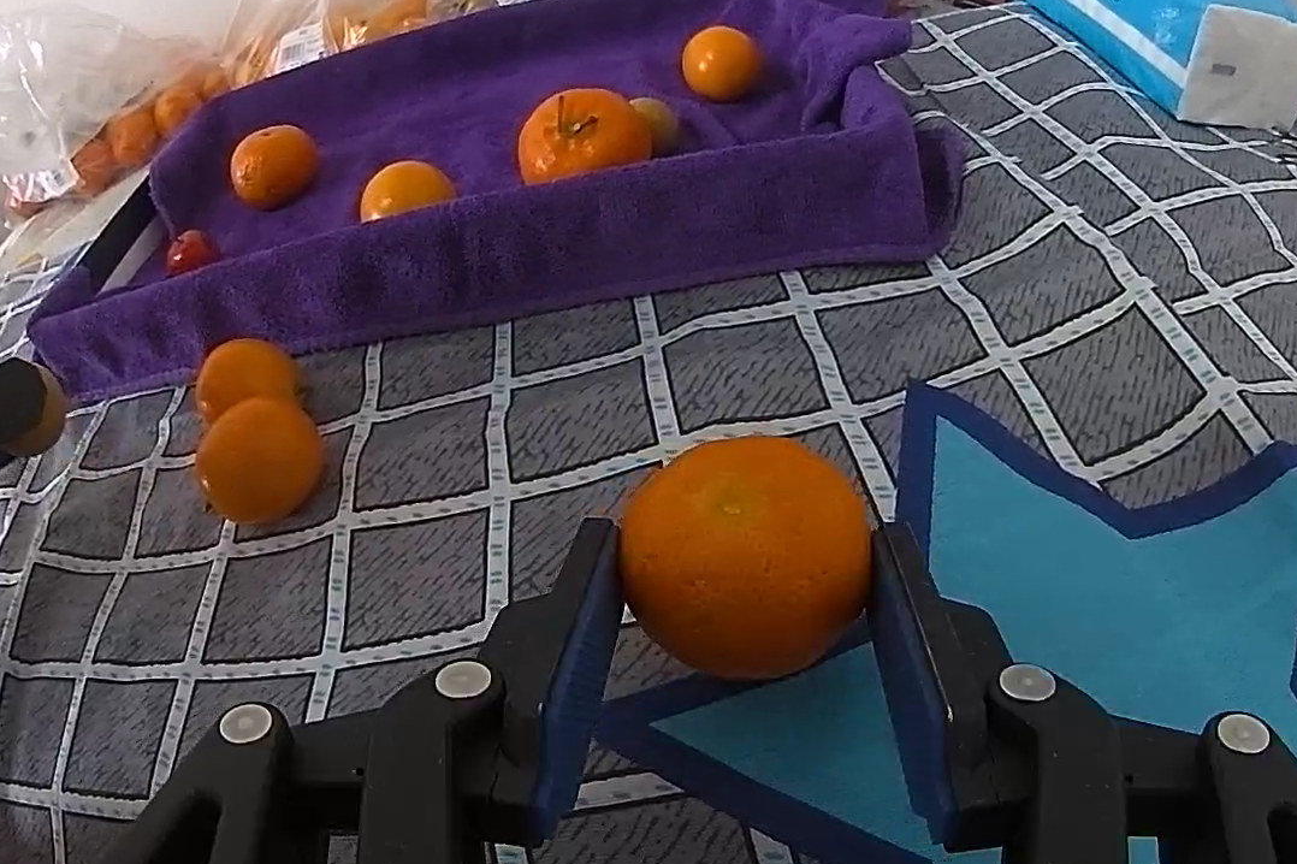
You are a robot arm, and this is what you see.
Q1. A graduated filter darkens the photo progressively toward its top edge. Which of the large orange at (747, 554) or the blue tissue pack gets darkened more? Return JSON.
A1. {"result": "the blue tissue pack"}

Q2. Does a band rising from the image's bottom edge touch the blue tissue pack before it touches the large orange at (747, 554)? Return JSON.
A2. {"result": "no"}

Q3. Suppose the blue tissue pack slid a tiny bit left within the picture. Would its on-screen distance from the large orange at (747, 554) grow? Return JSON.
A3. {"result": "no"}

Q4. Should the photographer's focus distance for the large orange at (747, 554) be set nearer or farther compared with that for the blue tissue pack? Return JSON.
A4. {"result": "nearer"}

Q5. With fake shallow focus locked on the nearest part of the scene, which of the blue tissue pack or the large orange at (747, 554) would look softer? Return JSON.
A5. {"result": "the blue tissue pack"}

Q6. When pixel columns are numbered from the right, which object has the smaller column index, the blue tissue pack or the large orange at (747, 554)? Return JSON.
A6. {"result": "the blue tissue pack"}

